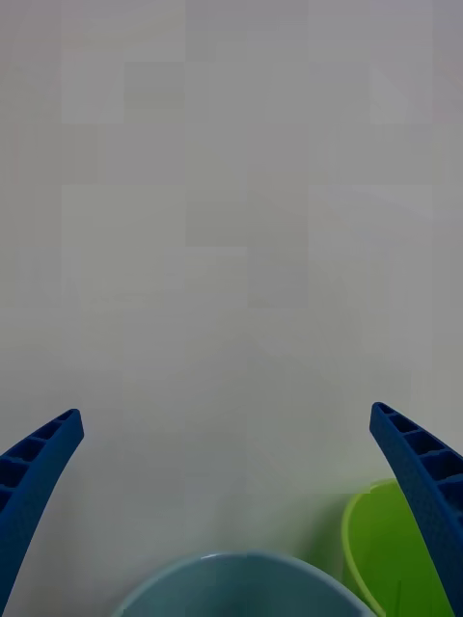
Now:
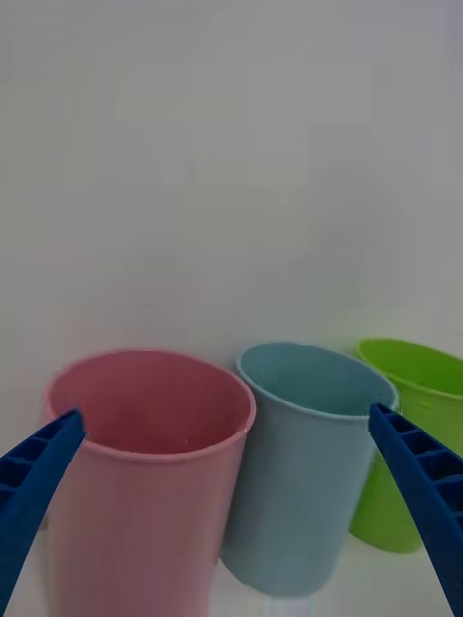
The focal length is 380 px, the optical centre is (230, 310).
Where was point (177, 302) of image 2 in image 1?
out of view
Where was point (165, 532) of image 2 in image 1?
out of view
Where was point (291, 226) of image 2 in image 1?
[169, 356]
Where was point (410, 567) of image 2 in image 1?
out of view
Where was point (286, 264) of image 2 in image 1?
[177, 426]
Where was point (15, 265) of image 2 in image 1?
out of view
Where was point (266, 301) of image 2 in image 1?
[149, 501]
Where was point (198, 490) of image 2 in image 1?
out of view
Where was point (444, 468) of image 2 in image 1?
on the gripper
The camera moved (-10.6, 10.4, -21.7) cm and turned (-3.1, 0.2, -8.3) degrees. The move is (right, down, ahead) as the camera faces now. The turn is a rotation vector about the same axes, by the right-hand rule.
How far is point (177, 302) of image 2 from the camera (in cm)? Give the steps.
Same point in image 1: out of view, so can't triangulate
Estimated depth ≈ 39.9 cm
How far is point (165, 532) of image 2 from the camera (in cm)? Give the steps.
Same point in image 1: out of view, so can't triangulate
Estimated depth ≈ 26.3 cm
